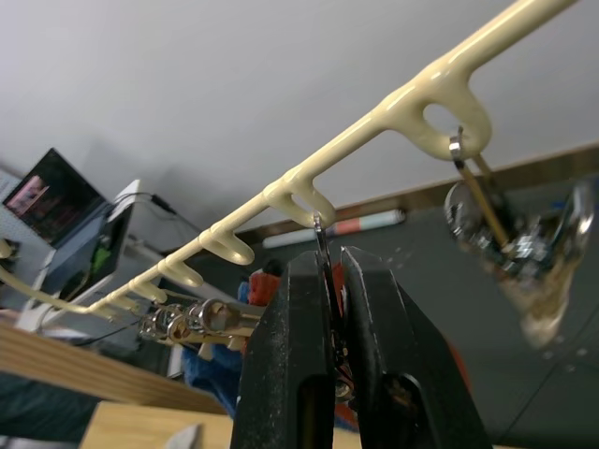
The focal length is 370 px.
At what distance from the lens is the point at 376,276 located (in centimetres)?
7.9

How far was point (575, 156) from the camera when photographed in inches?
35.12

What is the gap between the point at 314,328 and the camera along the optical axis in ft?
0.214

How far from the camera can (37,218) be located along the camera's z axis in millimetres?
1196

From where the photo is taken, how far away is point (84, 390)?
1.534 feet

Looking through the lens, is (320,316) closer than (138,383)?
Yes

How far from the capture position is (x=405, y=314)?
2.70 inches

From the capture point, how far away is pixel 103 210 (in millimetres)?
1145

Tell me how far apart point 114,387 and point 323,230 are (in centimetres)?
52.3

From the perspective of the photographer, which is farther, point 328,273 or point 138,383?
point 138,383

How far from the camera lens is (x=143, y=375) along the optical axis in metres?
0.517

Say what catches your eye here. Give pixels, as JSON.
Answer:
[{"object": "small dark metal clip", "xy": [323, 245]}]

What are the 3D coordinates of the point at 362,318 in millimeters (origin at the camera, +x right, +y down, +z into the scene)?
(12, 19, 70)

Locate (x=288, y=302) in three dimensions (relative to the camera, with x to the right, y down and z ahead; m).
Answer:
(-0.002, 0.016, 0.071)

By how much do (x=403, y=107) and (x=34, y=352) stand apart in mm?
513
